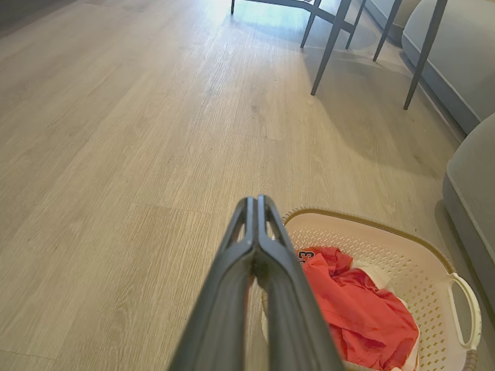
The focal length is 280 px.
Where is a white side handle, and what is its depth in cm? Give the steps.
Position in the image: (471, 345)
Edge pixels: (459, 276), (474, 349)
Size in the image = √((474 − 459)² + (349 − 276)²) = 75 px
True size ≈ 10.0 cm
Distance from the camera = focal length × true size / size in the image = 280 × 10.0 / 75 = 37.3 cm
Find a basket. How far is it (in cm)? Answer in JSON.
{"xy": [378, 245], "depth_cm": 51.6}
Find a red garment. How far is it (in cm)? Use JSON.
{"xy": [368, 317], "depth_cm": 42.8}
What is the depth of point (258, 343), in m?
0.454
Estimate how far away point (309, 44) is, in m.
1.469
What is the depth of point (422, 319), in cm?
45.9
